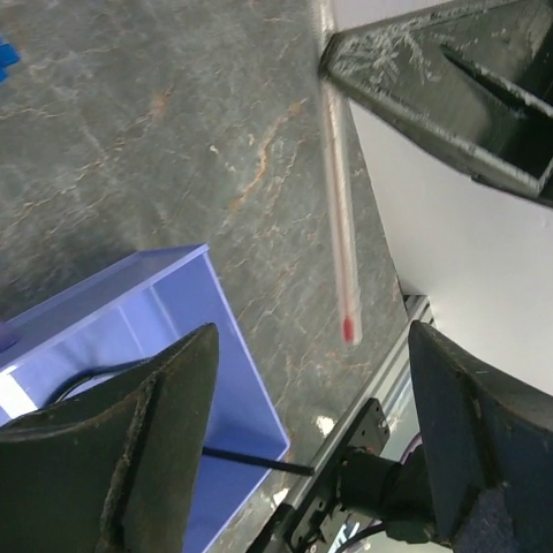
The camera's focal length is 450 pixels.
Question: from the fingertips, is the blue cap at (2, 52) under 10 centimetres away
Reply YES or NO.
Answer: NO

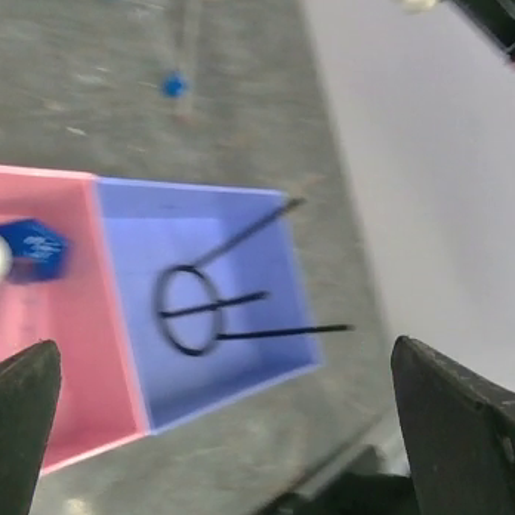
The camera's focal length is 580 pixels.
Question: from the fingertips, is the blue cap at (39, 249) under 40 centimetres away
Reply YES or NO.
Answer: YES

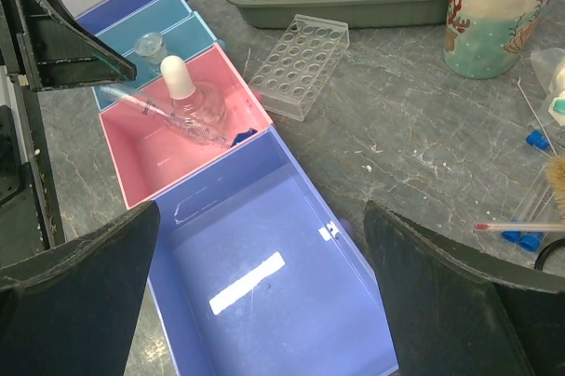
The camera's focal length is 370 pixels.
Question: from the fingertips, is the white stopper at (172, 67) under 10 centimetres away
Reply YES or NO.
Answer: NO

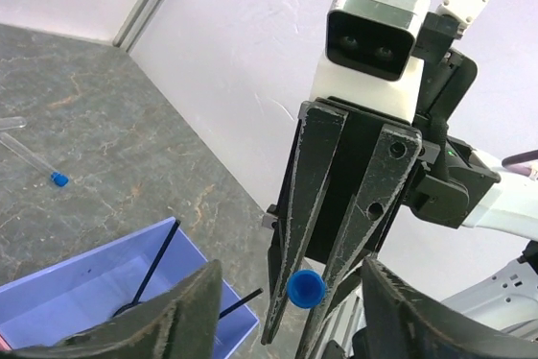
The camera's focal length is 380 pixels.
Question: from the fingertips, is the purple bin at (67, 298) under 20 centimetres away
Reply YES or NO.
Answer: NO

